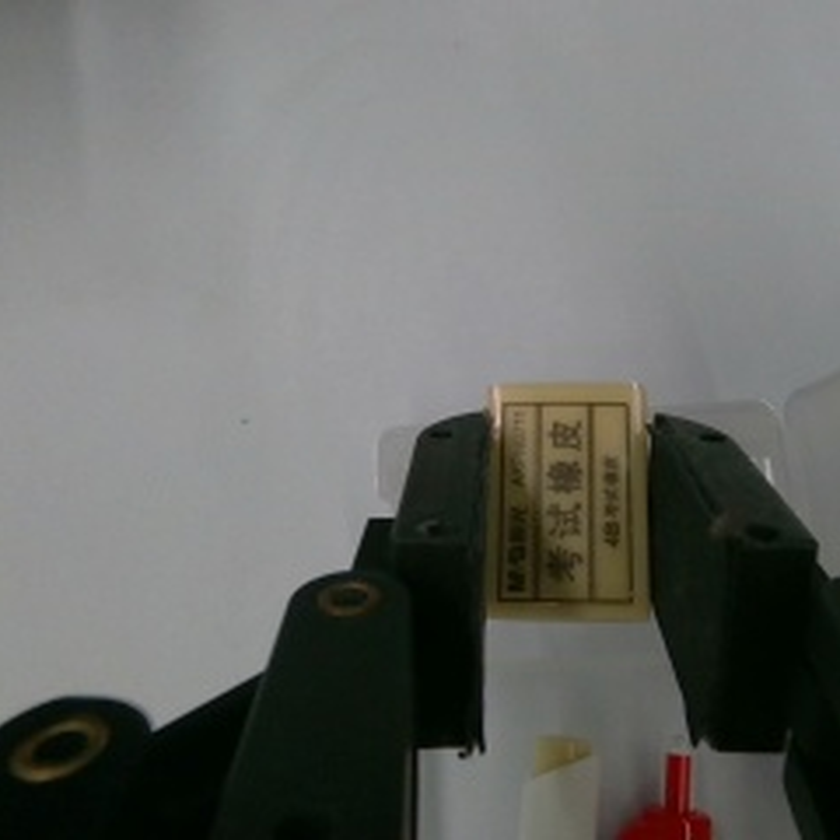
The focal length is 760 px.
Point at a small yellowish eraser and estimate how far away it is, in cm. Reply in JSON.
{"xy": [568, 453], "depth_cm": 9.3}
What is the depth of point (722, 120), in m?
0.177
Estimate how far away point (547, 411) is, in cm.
9.4
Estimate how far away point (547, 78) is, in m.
0.184
